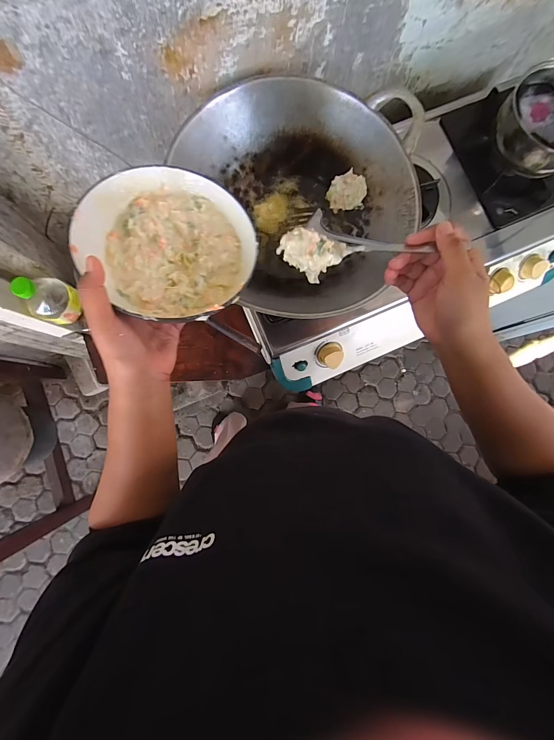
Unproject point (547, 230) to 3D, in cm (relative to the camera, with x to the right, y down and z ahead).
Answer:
(61.9, -31.9, 70.7)

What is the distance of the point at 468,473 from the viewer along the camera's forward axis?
0.262 m

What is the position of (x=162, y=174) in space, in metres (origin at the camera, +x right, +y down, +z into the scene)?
(-0.123, -0.209, 0.330)

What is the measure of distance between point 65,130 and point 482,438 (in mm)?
717

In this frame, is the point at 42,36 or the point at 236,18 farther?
the point at 236,18

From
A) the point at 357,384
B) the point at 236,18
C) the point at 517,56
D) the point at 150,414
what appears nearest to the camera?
the point at 150,414

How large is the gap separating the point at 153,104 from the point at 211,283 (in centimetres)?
36.7

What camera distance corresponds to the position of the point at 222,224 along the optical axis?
34.7 centimetres

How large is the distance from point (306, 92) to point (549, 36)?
63.3 centimetres

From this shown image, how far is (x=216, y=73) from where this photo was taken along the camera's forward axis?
46.5cm

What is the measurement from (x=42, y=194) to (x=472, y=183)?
83.4cm

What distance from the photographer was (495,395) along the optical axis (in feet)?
1.055

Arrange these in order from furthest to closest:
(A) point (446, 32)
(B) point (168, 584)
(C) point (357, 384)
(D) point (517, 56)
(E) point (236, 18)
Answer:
(C) point (357, 384) > (D) point (517, 56) > (A) point (446, 32) > (E) point (236, 18) > (B) point (168, 584)

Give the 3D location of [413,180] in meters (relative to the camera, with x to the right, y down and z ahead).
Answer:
(0.212, -0.294, 0.480)

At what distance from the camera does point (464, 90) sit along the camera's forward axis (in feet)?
2.323

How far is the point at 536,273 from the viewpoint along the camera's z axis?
0.684m

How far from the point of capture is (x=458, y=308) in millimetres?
293

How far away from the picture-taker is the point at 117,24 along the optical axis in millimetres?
369

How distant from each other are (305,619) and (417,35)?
89.7 centimetres

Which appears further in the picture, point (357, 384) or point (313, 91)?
point (357, 384)

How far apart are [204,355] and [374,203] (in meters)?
0.472

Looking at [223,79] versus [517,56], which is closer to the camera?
[223,79]

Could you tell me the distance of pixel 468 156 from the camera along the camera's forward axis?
632 mm
